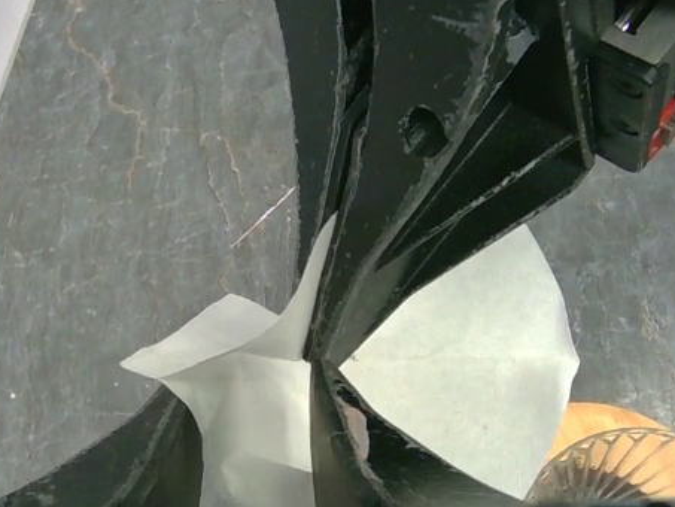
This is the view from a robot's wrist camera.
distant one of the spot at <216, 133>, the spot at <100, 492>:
the spot at <216, 133>
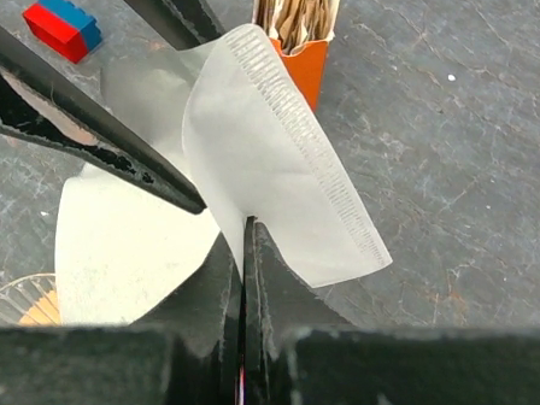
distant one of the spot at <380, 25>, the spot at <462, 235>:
the spot at <380, 25>
